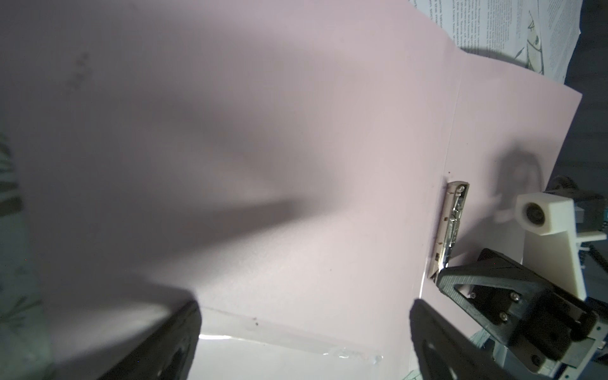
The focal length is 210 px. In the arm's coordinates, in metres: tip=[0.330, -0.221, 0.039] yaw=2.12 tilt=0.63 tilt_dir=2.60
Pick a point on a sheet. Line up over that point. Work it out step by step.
Sheet: pixel (231, 143)
Where the gripper would land: (274, 280)
Error right in the image ≈ -0.019 m
Error up in the image ≈ 0.069 m
Image right, in the arm's axes = (cos(yaw), sin(yaw)) = (cos(2.12), sin(2.12)) = (-0.522, 0.853)
Image up, in the arm's axes = (-sin(yaw), cos(yaw)) = (-0.853, -0.522)
Move = error right · image right + error up · image up = -0.019 · (-0.522, 0.853) + 0.069 · (-0.853, -0.522) = (-0.049, -0.052) m
New position = tip + move = (0.330, -0.221) + (-0.049, -0.052) = (0.281, -0.273) m
Distance to move = √((-0.049)² + (-0.052)²) = 0.071 m
Lined up before moving (within 0.02 m)? 0.071 ≥ 0.02, so no
